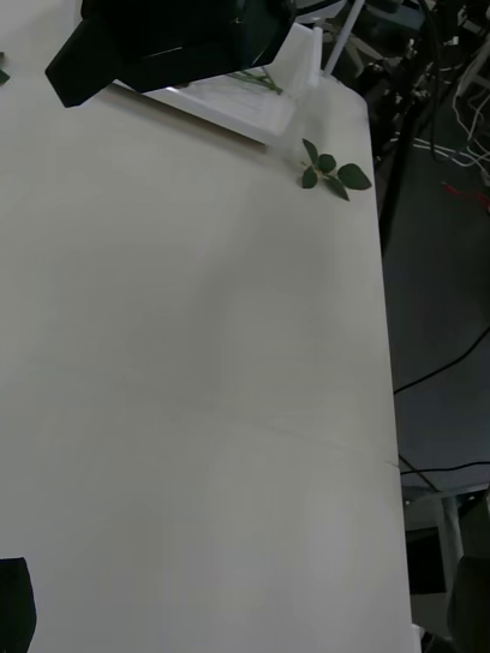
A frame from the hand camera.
Input: What depth does the camera see point x=21, y=337 at (mm)?
Output: ~416 mm.
Input: is point x=359, y=241 more distant from the lens than point x=266, y=574
Answer yes or no.
Output: Yes.
Input: Work out how far point x=229, y=309 is from the camera's viewpoint. Measure in mm.
Output: ~523 mm.
Input: What's the range from the camera to point x=460, y=258 (mm)?
Output: ~2301 mm.
Input: What's the depth of point x=312, y=377 in this frame (mm)?
Output: ~503 mm.
Input: Let me know the depth of point x=485, y=91. Measure in mm.
Output: ~3601 mm.
